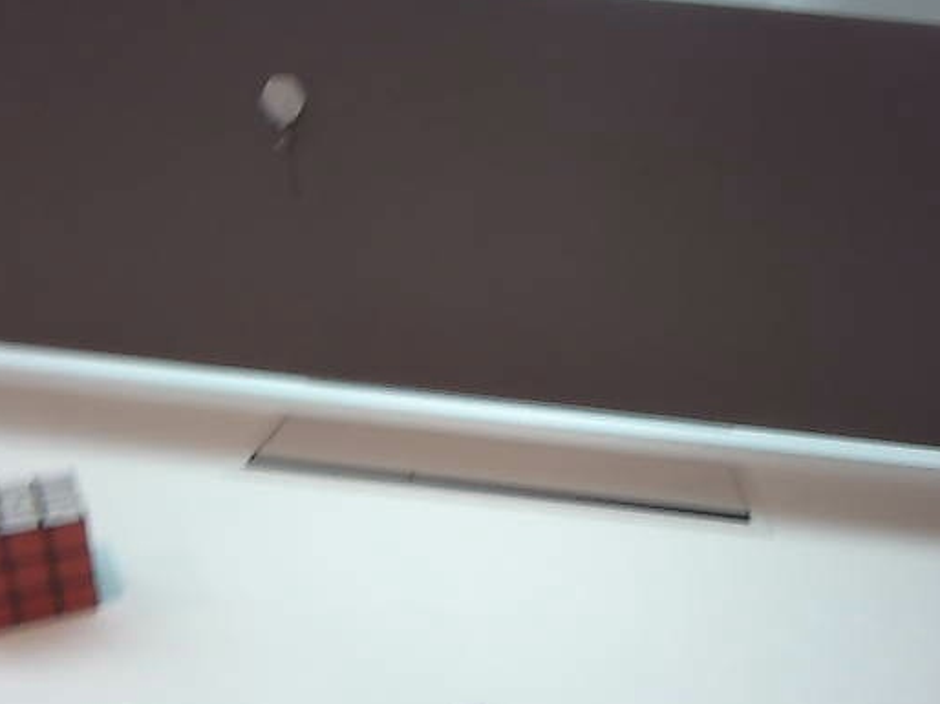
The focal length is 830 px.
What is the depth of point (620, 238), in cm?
65.1
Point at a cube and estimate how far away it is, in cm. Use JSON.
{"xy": [19, 533], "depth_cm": 41.2}
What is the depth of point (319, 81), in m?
0.618
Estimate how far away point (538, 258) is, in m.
0.663
